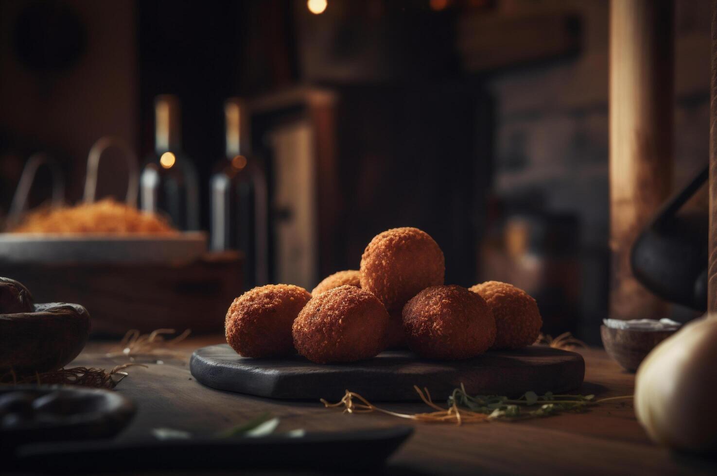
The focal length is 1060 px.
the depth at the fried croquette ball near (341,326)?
about 63.5 cm
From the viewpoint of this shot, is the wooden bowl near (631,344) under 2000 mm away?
yep
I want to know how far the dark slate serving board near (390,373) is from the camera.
about 62.3 cm
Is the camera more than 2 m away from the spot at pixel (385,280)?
nope
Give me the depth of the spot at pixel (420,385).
about 62.2 cm
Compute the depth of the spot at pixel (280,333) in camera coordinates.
about 67.3 cm
